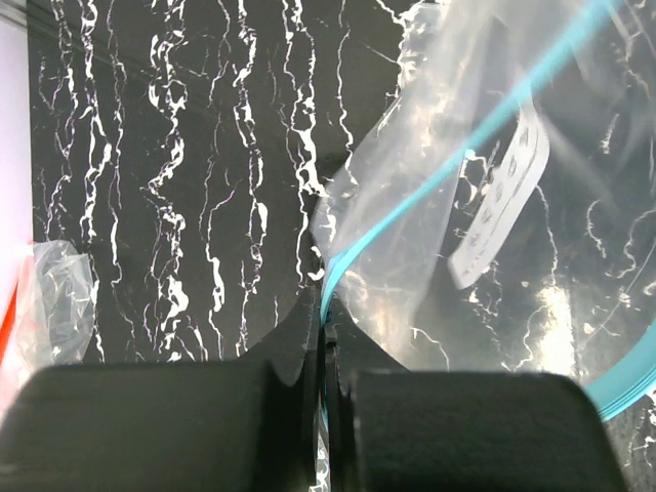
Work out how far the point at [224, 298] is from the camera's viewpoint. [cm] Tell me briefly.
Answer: That's 38.7 cm.
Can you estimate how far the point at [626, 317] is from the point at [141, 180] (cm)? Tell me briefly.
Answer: Approximately 45.3 cm.
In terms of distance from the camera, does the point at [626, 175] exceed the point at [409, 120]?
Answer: no
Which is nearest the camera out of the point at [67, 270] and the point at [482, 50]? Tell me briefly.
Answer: I'd say the point at [482, 50].
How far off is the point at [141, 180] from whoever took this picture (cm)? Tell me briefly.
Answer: Looks like 43.4 cm.
